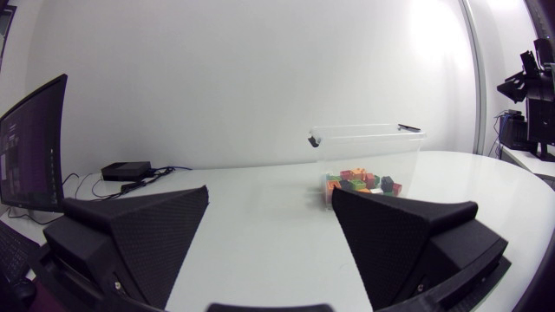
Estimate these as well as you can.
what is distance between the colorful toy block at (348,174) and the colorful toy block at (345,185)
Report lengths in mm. about 26 millimetres
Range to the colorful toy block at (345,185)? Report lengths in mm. about 412 millimetres
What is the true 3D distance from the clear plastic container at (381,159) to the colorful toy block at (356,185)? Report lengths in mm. about 81 millimetres
